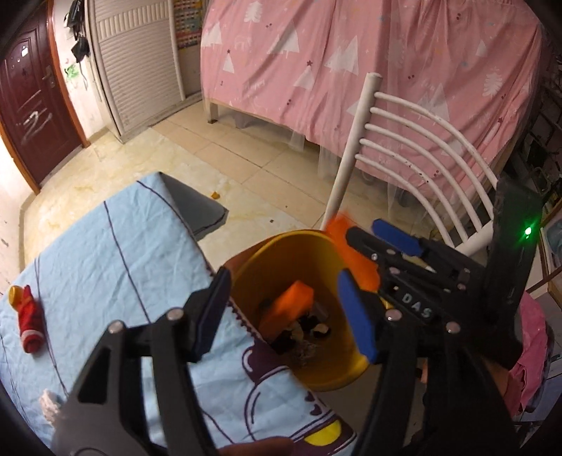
Q1. Camera-to-white chair at column 404, row 140 range, in centimeters?
A1. 33.1 cm

Q2. Which of these is closer to the viewer: the yellow bin at column 299, row 253 or the blue tablecloth at column 105, row 253?
A2. the blue tablecloth

Q3. Determine the distance from the white chair at column 404, row 140 to the blue tablecloth at column 105, row 253. I need it in centimeters.
A3. 47.9 cm

Q4. Is pixel column 312, row 51 nearer the camera than pixel column 151, row 206 is? Answer yes or no.
A4. no

Q5. Give me the depth of pixel column 216, row 100. I need it in centimeters.
A5. 142.8 cm

Q6. What's the depth to pixel column 317, row 95, in centimeters?
A6. 102.0 cm

